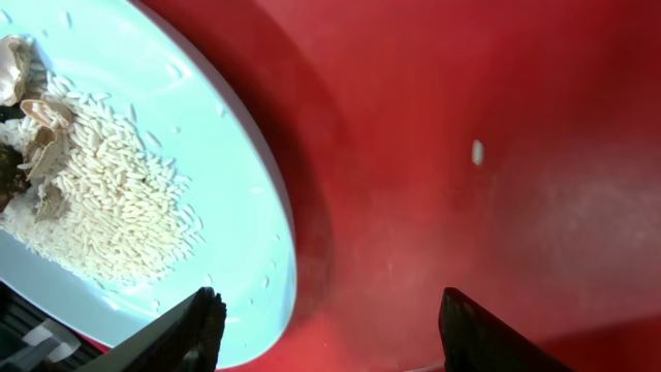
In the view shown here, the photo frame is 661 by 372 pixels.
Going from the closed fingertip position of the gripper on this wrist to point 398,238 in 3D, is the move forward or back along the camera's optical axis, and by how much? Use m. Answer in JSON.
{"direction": "forward", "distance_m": 0.025}

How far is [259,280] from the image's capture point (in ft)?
0.467

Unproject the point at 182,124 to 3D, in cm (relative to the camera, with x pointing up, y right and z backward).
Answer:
(2.1, -5.1, -11.4)

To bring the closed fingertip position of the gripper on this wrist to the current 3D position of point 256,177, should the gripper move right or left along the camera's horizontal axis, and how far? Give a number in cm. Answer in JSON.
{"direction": "left", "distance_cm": 2.5}

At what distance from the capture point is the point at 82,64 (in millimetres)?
113

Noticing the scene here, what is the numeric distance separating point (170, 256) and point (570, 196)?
15.5 centimetres

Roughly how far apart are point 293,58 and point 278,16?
0.039ft

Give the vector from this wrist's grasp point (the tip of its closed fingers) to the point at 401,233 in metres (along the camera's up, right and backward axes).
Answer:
(0.017, 0.026, -0.023)

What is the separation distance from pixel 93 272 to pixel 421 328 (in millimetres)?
163

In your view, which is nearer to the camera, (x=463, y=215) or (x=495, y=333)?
(x=495, y=333)

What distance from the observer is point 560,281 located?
0.111 metres

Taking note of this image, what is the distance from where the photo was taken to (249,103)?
0.360 ft

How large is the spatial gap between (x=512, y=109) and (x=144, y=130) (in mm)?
120

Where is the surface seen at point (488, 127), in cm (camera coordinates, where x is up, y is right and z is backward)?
(1.6, 4.4, -9.3)

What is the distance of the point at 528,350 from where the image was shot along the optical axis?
60 millimetres

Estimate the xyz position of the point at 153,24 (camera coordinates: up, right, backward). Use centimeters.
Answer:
(4.7, -5.2, -9.6)

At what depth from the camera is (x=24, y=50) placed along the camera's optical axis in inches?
4.48

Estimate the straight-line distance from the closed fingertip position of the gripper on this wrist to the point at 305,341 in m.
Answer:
0.085

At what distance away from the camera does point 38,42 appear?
0.370ft

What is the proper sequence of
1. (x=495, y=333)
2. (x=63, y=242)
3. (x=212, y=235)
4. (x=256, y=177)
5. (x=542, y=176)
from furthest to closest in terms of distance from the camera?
1. (x=63, y=242)
2. (x=212, y=235)
3. (x=256, y=177)
4. (x=542, y=176)
5. (x=495, y=333)

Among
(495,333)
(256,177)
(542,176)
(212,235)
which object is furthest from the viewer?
(212,235)

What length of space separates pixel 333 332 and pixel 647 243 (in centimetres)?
12.1

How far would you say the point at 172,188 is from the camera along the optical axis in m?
0.129

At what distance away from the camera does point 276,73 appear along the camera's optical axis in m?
0.102

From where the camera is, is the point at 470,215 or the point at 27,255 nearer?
the point at 470,215

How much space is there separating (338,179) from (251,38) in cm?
5.1

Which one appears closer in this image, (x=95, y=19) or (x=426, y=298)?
(x=95, y=19)
